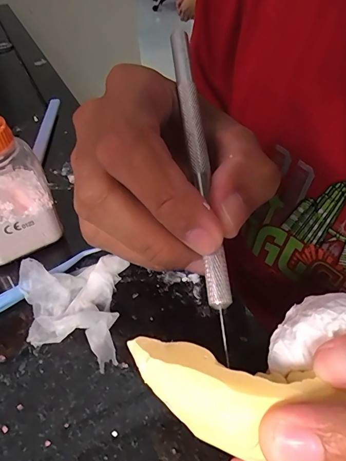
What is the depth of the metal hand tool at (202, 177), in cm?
13.4
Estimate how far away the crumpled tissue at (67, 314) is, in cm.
15.6
